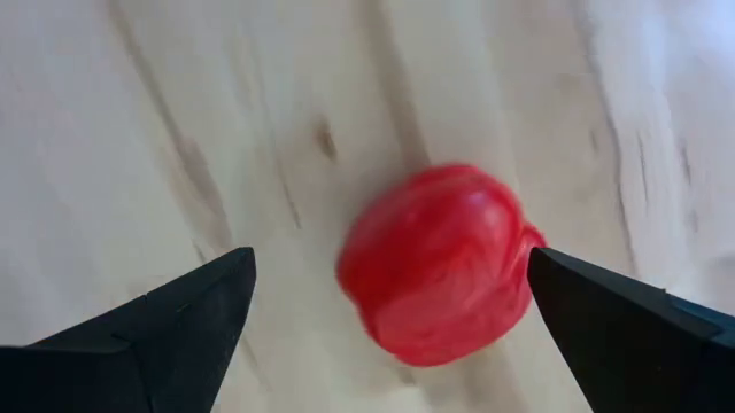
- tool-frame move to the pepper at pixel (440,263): right: 2.1 centimetres, down: 2.2 centimetres and forward: 4.3 centimetres
